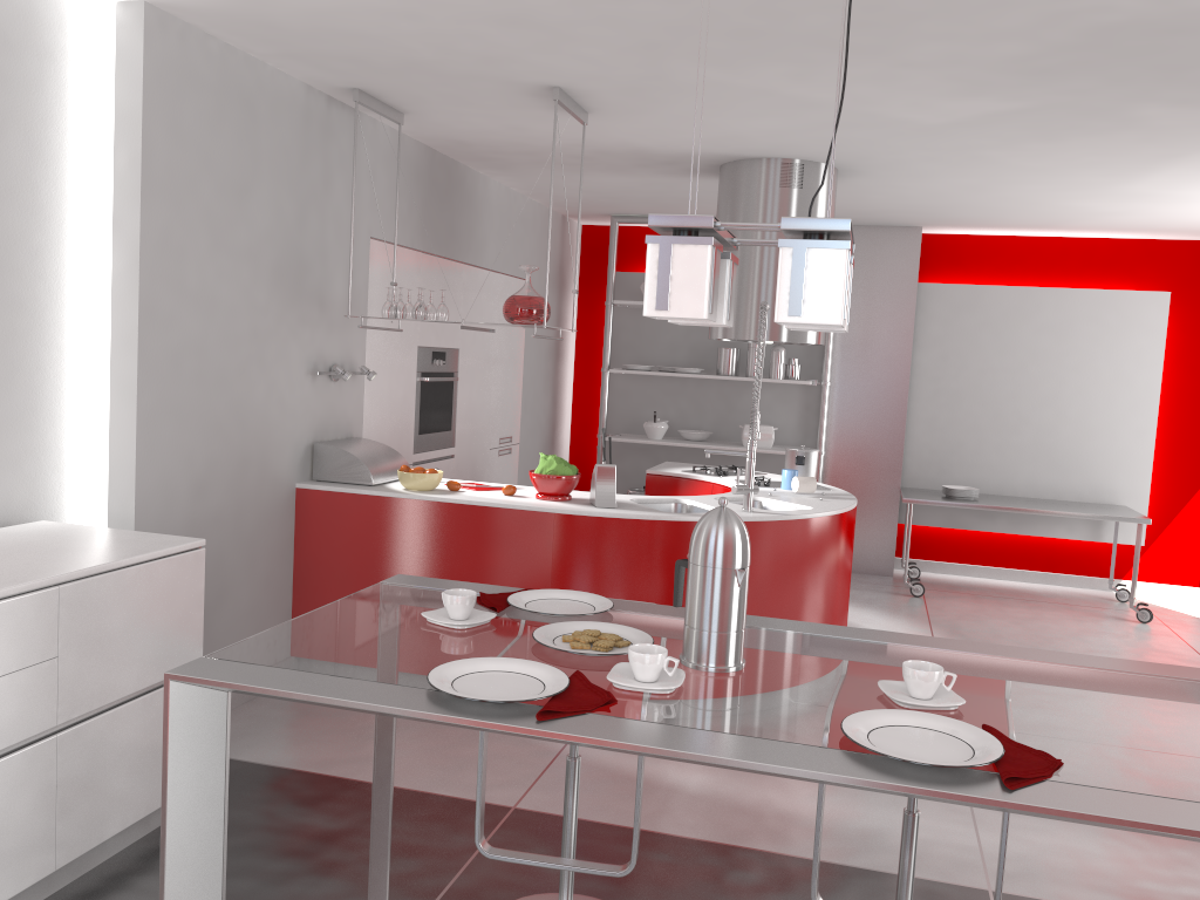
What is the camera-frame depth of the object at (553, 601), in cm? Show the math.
Edge pixels: (508, 601), (612, 602)
Actual span across the line of sight ~ 21.1 cm
Span in pixels = sqrt((612 - 508)**2 + (602 - 601)**2) = 104 px
Focal length ~ 1040 px
Distance from the camera = focal length * actual span / span in pixels = 1040 * 21.1 / 104 = 211.0 cm
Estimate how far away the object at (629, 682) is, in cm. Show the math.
Edge pixels: (607, 674), (683, 682)
Actual span across the line of sight ~ 12.0 cm
Span in pixels = sqrt((683 - 607)**2 + (682 - 674)**2) = 76 px
Distance from the camera = focal length * actual span / span in pixels = 1040 * 12.0 / 76 = 164.2 cm
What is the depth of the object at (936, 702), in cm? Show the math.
Edge pixels: (883, 693), (963, 699)
Actual span across the line of sight ~ 12.7 cm
Span in pixels = sqrt((963 - 883)**2 + (699 - 693)**2) = 80 px
Distance from the camera = focal length * actual span / span in pixels = 1040 * 12.7 / 80 = 165.1 cm
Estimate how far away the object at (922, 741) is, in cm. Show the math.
Edge pixels: (842, 724), (1004, 751)
Actual span across the line of sight ~ 22.7 cm
Span in pixels = sqrt((1004 - 842)**2 + (751 - 724)**2) = 164 px
Distance from the camera = focal length * actual span / span in pixels = 1040 * 22.7 / 164 = 144.0 cm
